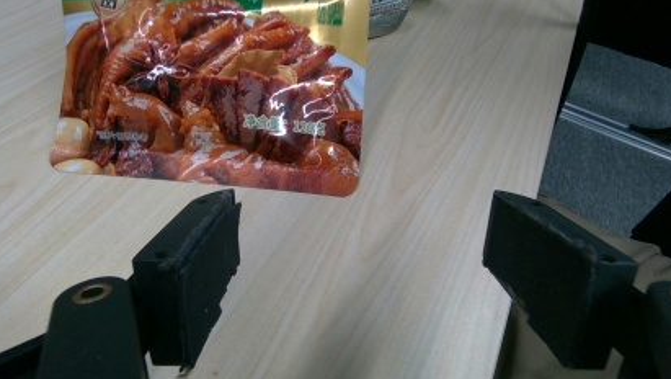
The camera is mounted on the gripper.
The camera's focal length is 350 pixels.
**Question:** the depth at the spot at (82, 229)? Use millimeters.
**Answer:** 162

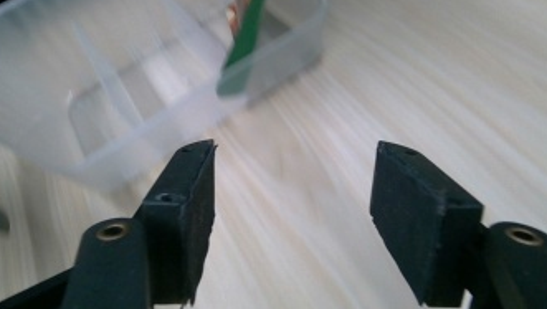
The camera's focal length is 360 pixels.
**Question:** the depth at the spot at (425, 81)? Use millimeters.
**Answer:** 268

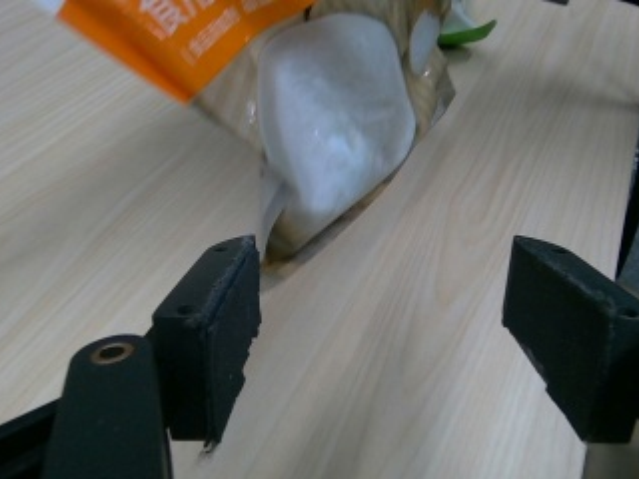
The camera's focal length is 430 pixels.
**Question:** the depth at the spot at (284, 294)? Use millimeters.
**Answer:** 190

